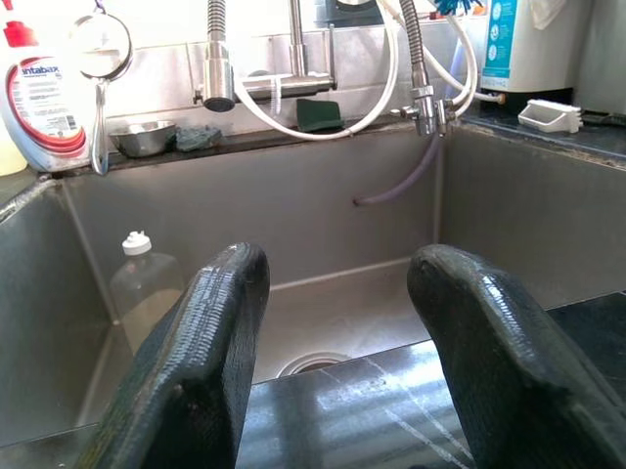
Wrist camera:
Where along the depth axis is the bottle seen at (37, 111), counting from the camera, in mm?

Approx. 436 mm.

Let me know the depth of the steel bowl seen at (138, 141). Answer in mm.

Approx. 474 mm.

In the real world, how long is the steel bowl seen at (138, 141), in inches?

Approx. 2.8 in.

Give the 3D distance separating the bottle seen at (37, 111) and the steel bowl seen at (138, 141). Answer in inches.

Approx. 4.1 in.

